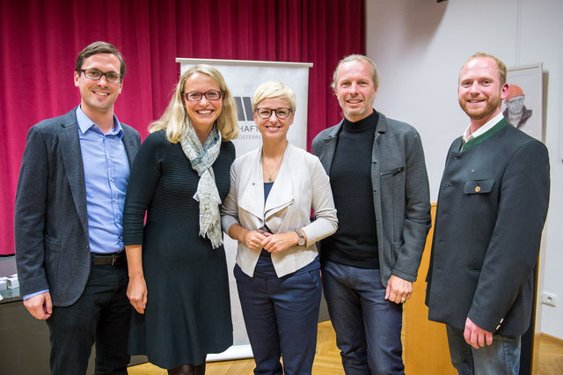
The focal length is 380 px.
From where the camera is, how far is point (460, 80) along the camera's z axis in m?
1.57

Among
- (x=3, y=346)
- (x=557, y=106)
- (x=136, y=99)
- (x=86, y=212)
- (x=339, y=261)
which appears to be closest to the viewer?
(x=86, y=212)

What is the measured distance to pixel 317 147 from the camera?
77.1 inches

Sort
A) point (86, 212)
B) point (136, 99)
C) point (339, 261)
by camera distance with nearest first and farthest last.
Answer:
point (86, 212) → point (339, 261) → point (136, 99)

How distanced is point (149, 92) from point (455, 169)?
316 centimetres

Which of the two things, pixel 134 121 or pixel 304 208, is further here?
pixel 134 121

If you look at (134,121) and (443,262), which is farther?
(134,121)

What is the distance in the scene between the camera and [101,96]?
1.61 metres

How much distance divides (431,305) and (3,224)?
3.58m

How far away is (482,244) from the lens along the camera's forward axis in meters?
1.42

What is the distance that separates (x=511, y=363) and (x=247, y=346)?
2045 mm

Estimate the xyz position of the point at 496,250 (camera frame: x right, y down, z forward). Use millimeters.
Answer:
(753, 220, 1330)

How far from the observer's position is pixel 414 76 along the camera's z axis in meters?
4.23

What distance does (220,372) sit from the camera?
2756 millimetres

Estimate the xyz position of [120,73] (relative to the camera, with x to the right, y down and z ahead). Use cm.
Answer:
(-72, -51, 169)

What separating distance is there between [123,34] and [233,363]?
10.4 ft

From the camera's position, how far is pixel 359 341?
184cm

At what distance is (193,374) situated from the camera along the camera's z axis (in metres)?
1.64

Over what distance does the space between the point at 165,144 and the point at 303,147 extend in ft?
5.82

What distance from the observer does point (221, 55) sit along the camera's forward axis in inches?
162

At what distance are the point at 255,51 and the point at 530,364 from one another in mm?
3717

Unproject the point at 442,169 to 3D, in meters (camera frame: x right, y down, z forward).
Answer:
(1.69, -0.19, 3.99)
